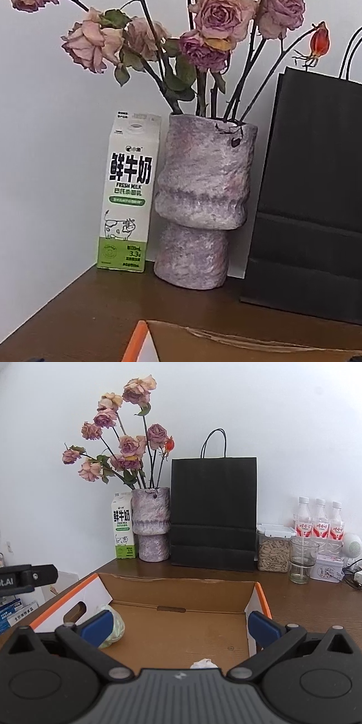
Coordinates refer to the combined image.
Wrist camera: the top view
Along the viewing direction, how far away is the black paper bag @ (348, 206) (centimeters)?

It's 59.2cm away.

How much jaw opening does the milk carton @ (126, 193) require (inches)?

Probably around 2.8in.

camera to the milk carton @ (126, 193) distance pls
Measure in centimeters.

I'd estimate 65.3cm.

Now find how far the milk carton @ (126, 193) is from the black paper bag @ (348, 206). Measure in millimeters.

That's roughly 313mm.

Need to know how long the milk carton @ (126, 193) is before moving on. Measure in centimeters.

Around 23.3cm long.

